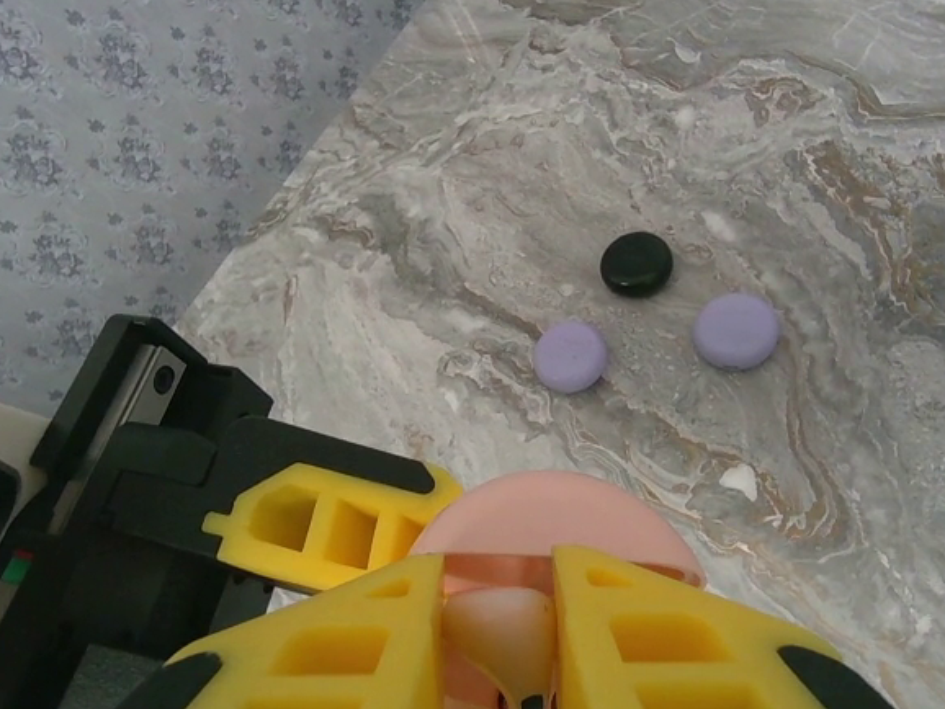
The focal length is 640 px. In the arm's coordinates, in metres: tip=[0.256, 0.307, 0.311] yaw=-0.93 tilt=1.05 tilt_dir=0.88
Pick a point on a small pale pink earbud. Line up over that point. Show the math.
Small pale pink earbud: pixel (520, 659)
Spot straight below the gripper: (498, 581)
Error right in the picture ≈ 0.004 m
Error up in the picture ≈ -0.010 m
Picture right, in the arm's axes = (cos(yaw), sin(yaw)) = (cos(-0.93), sin(-0.93)) = (0.598, -0.802)
Picture up, in the arm's axes = (-sin(yaw), cos(yaw)) = (0.802, 0.598)
Move = error right × picture right + error up × picture up = 0.004 × (0.598, -0.802) + (-0.010) × (0.802, 0.598) = (-0.006, -0.009) m
Goal = tip + move = (0.256, 0.307) + (-0.006, -0.009) = (0.250, 0.298) m
Length of the move = √((-0.006)² + (-0.009)²) = 0.011 m
Lined up before the move (within 0.02 m)? 0.011 < 0.02, so yes
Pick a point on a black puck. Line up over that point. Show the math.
Black puck: pixel (636, 263)
Spot straight below the gripper: (498, 581)
Error right in the picture ≈ 0.000 m
Error up in the picture ≈ 0.254 m
Picture right, in the arm's axes = (cos(yaw), sin(yaw)) = (cos(-0.93), sin(-0.93)) = (0.598, -0.802)
Picture up, in the arm's axes = (-sin(yaw), cos(yaw)) = (0.802, 0.598)
Move = error right × picture right + error up × picture up = 0.000 × (0.598, -0.802) + 0.254 × (0.802, 0.598) = (0.204, 0.152) m
Goal = tip + move = (0.256, 0.307) + (0.204, 0.152) = (0.460, 0.459) m
Length of the move = √(0.204² + 0.152²) = 0.254 m
Lined up before the move (within 0.02 m)? 0.254 ≥ 0.02, so no
